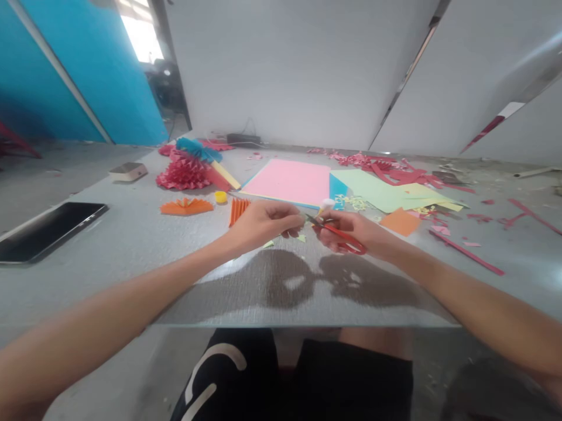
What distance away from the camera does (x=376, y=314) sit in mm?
248

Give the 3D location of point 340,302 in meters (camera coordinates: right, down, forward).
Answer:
(0.085, 0.173, 0.261)

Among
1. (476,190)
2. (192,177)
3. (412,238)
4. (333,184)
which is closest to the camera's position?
(412,238)

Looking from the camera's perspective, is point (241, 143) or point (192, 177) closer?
point (192, 177)

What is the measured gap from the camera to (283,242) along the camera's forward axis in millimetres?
348

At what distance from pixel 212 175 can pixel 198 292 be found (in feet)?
1.16

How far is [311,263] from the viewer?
0.31 metres

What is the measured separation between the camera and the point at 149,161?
62.0cm

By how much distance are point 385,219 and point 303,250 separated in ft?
0.79

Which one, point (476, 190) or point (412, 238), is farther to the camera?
point (476, 190)

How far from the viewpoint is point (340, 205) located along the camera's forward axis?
470 millimetres

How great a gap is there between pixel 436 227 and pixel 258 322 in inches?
18.01

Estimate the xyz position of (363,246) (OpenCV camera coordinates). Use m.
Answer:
(0.105, 0.061, 0.234)

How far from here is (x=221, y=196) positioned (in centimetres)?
43.4

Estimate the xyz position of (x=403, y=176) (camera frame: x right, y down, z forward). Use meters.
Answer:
(0.460, -0.172, 0.684)

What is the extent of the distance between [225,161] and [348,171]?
43.7 centimetres

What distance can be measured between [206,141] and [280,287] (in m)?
0.81

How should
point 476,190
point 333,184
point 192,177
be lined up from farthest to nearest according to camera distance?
point 476,190, point 333,184, point 192,177

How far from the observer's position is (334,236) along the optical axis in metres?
0.24

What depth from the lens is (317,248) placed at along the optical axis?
0.34 meters

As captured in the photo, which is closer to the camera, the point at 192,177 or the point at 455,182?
the point at 192,177

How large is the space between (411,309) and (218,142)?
0.93 m

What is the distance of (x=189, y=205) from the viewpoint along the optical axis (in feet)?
1.33
